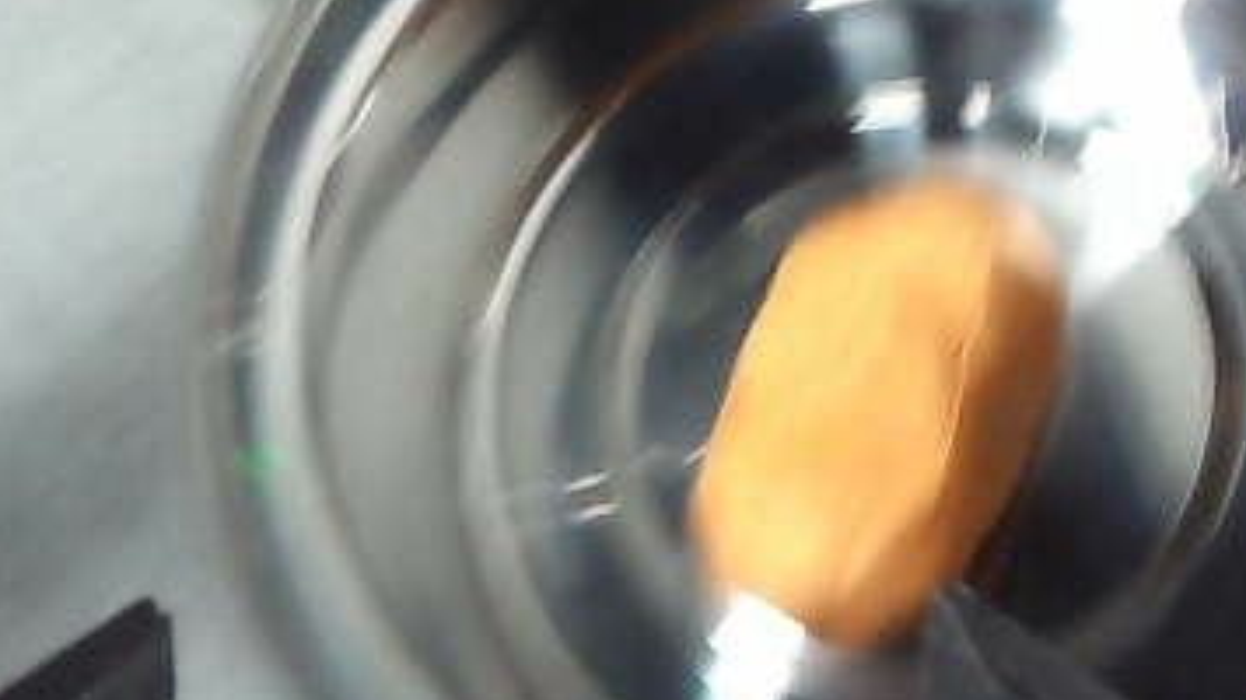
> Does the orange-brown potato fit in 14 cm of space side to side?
Yes.
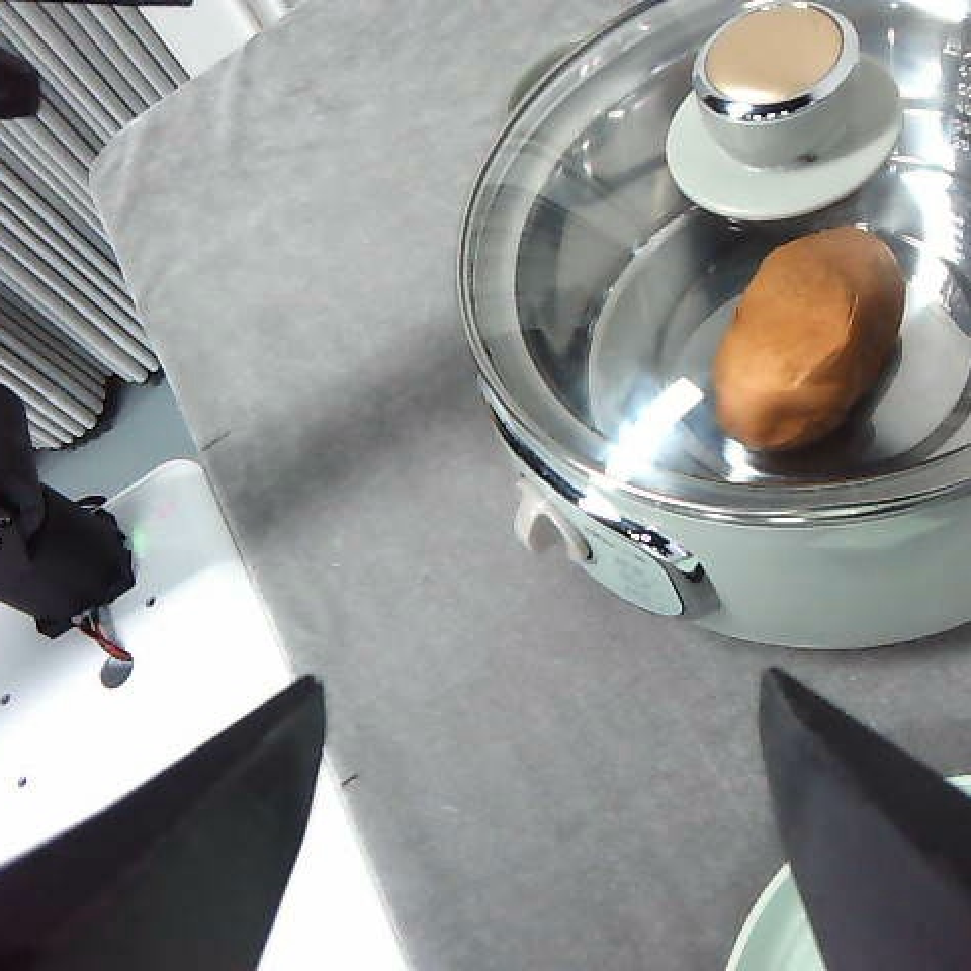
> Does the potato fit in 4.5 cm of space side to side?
No.
